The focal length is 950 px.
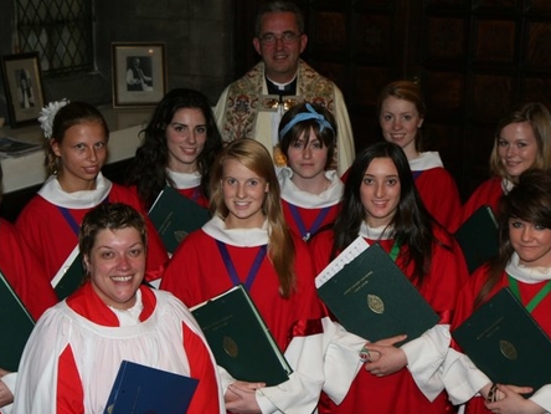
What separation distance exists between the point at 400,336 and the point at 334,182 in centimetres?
103

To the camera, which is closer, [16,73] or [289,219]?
[289,219]

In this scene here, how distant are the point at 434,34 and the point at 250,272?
125 inches

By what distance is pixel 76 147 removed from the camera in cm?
409

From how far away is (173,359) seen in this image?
3.04 meters

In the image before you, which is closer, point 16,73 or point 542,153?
point 542,153

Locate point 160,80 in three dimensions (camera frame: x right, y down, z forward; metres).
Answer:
(-0.85, -0.93, 7.02)

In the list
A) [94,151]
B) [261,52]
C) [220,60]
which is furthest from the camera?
[220,60]

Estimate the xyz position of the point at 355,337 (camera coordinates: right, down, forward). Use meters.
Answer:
(0.31, 0.50, 3.65)

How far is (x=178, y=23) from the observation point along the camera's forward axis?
23.2ft

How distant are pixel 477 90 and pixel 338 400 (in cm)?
310

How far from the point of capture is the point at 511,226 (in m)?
3.51

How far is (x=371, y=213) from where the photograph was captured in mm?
3674

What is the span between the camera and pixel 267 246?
12.0ft

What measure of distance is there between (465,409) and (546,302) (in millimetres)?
560

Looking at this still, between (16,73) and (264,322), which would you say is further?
(16,73)

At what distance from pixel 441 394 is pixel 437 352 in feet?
0.82

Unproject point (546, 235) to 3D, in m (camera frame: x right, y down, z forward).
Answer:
(0.98, 0.10, 3.46)

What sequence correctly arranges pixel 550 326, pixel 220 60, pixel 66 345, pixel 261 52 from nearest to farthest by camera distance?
pixel 66 345, pixel 550 326, pixel 261 52, pixel 220 60

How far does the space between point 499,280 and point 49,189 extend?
1.94 metres

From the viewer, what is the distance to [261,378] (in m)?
3.46

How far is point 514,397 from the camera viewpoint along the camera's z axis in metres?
3.45

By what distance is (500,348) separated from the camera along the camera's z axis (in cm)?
339
